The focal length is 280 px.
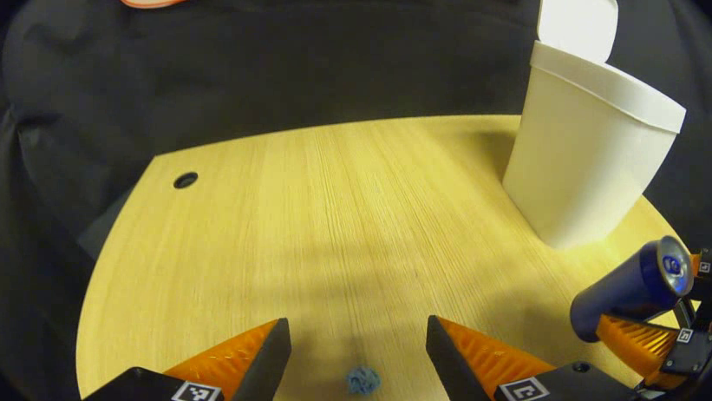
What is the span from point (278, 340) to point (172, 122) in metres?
0.52

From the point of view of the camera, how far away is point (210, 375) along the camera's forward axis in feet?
0.25

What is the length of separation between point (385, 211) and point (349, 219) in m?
0.05

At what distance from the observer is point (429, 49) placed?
444mm

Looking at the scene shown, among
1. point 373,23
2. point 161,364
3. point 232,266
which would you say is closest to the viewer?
point 161,364

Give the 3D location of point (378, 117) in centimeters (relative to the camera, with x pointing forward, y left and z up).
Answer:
(55.1, -4.7, 19.5)

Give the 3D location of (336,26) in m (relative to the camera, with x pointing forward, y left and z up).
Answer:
(0.381, 0.033, 0.332)

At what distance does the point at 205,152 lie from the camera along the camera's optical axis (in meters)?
0.49

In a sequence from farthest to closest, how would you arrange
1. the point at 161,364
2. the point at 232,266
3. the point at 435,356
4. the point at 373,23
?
the point at 373,23
the point at 232,266
the point at 161,364
the point at 435,356

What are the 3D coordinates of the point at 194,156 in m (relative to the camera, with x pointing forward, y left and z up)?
(0.477, 0.318, 0.100)

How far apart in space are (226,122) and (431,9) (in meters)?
0.46

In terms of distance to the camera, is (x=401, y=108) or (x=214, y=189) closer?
(x=214, y=189)

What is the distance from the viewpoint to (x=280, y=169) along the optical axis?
437mm

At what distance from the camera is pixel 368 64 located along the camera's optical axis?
1.479 ft

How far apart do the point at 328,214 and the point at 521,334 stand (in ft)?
0.91

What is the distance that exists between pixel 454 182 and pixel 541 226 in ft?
0.48

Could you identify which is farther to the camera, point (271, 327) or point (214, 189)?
point (214, 189)

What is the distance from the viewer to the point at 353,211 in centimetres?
35.5

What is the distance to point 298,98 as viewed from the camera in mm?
483

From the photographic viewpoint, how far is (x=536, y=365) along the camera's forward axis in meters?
0.07

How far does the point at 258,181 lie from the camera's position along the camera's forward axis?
0.41 m

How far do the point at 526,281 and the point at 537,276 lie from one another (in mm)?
18
